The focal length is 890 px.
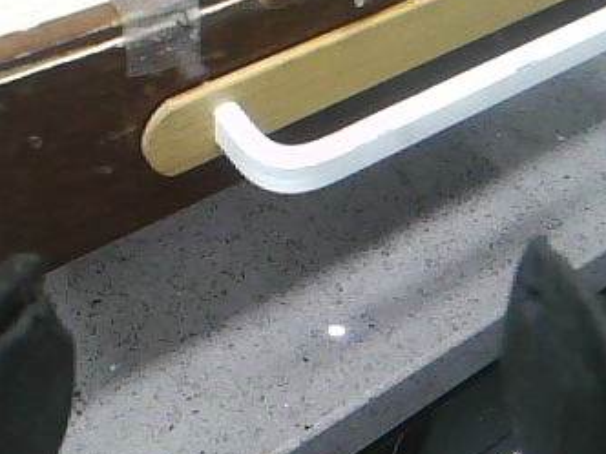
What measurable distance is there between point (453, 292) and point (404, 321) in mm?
26

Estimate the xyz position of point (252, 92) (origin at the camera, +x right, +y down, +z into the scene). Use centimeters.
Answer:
(-1.3, -3.6, 23.6)

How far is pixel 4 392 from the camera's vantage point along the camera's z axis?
0.310ft

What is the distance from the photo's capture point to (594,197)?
415mm

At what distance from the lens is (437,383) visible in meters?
0.38

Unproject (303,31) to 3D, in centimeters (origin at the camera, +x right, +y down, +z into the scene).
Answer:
(0.0, -5.2, 23.5)

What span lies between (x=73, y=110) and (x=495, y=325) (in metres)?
0.22

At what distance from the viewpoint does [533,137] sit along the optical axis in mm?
438

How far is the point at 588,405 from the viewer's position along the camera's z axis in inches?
3.71

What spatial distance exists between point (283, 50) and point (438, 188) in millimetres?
196

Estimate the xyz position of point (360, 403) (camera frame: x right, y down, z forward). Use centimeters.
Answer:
(2.2, 6.7, 35.4)

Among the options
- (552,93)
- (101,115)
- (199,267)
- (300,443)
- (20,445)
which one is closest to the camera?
(20,445)

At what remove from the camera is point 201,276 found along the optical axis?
1.278ft

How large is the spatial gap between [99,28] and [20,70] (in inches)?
0.79

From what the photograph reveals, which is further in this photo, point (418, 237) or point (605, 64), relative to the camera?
point (605, 64)

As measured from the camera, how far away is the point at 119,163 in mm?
237

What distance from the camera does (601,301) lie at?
0.10 meters

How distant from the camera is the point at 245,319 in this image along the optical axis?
0.38 m

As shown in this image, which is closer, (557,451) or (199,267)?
(557,451)

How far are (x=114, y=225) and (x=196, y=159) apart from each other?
3.2cm

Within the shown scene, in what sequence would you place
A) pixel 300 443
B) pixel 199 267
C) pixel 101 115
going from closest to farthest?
pixel 101 115 < pixel 300 443 < pixel 199 267

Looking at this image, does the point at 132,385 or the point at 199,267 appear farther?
the point at 199,267

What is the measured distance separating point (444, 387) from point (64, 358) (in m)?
0.29
